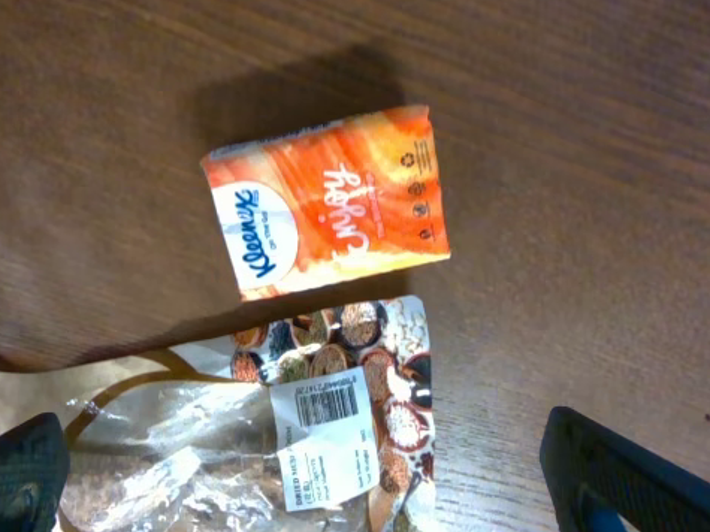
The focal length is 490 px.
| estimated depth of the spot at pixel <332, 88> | 0.175 metres |
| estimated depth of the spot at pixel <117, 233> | 0.185 metres |
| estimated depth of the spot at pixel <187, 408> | 0.192 metres |
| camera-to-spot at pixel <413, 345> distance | 0.191 metres |
